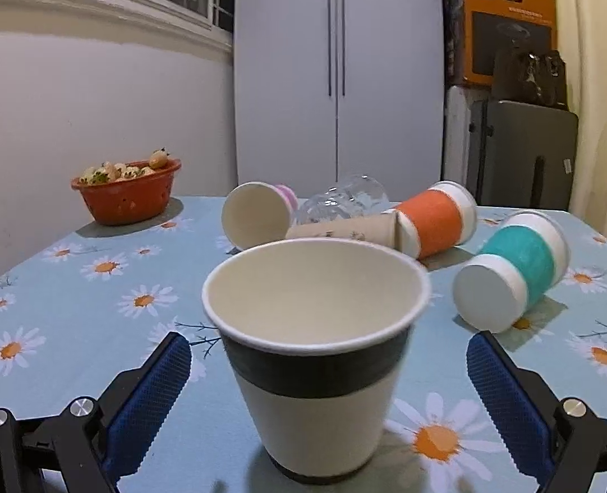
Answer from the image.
Tell me how far it is between the table at (x=67, y=295) and point (x=560, y=200). Use millimeters. No need to be exact. Answer: roughly 1374 mm
Can you estimate how far the pink cup at (x=255, y=220) is from the orange cup at (x=433, y=225) in millimeters? No need to be exact. Answer: ~175 mm
What's the camera's distance to the teal cup at (x=512, y=270) in millimeters? No need to be exact. Answer: Around 194 mm.
What's the camera's distance to the pink cup at (x=255, y=220) in millimeters? No need to be exact. Answer: Approximately 348 mm.
At what distance from the camera does the table at (x=67, y=295) appear in millimeters? No need to be exact. Answer: Roughly 277 mm.
